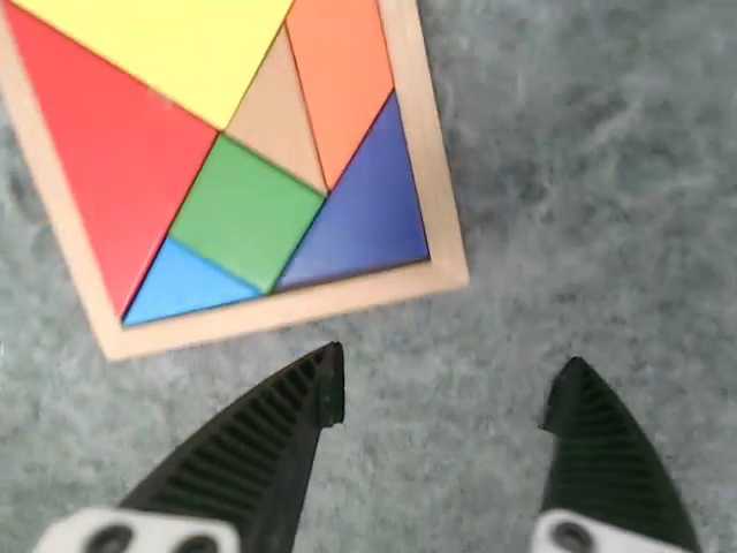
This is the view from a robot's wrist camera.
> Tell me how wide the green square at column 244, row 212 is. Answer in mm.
38mm wide.
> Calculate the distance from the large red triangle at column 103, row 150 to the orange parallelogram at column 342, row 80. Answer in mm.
I'd say 81mm.
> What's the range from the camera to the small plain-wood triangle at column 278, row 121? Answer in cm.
About 16cm.
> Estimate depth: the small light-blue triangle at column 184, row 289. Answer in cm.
About 18cm from the camera.
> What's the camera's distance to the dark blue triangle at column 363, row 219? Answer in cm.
17cm.
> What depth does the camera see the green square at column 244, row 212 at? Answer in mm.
Depth: 171mm.
